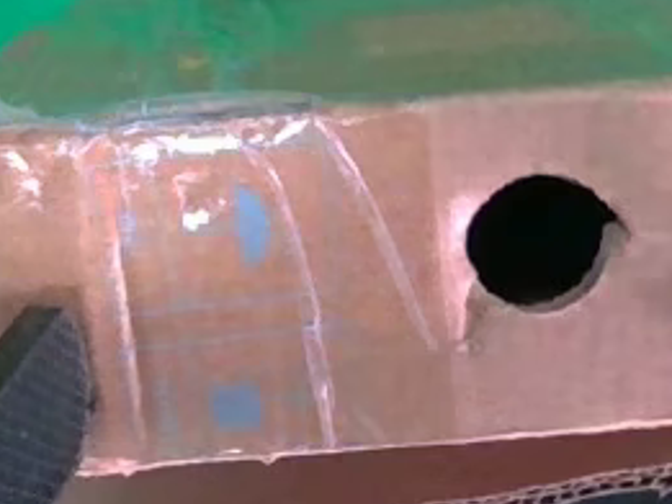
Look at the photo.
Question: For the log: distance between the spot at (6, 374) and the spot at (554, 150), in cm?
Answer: approximately 7.1 centimetres

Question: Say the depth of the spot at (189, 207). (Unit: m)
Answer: approximately 0.141 metres

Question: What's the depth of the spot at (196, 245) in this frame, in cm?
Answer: approximately 14.2 centimetres

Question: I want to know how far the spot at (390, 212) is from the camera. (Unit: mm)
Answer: approximately 141 millimetres

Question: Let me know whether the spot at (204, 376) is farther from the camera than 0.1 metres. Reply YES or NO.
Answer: YES

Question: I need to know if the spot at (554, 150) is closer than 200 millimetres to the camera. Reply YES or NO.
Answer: YES

